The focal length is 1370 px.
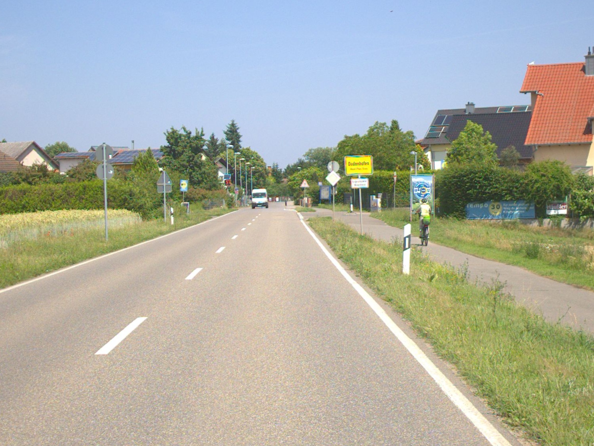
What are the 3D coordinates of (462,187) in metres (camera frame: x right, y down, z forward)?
(9.30, -1.97, 77.05)

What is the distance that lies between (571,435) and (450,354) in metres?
4.96

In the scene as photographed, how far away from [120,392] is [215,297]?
927 cm

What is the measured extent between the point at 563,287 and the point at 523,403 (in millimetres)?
18798

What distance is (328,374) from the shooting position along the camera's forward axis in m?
11.6

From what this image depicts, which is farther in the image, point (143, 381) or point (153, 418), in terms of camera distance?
point (143, 381)

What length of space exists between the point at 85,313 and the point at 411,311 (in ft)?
13.9

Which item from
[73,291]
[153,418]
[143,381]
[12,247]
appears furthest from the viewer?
[12,247]

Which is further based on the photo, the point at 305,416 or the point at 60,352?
the point at 60,352

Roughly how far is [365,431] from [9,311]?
36.2 ft

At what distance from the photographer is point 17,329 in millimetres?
15954

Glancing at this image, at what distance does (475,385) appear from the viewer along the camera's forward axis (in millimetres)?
10816

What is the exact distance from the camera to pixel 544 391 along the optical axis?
9889 mm

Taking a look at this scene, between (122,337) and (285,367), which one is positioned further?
(122,337)

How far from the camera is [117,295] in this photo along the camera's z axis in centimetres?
2102

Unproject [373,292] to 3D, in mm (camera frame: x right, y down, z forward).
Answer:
(1179, 1068, 21137)

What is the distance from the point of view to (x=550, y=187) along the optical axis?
74.0 m

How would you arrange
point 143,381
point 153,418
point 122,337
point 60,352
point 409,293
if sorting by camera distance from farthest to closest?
point 409,293, point 122,337, point 60,352, point 143,381, point 153,418

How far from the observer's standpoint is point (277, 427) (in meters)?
8.93

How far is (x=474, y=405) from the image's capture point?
9803 millimetres

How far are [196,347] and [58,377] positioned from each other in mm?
2485

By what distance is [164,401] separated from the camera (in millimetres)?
10060

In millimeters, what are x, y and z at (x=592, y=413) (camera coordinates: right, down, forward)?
(1918, 1228, 8889)
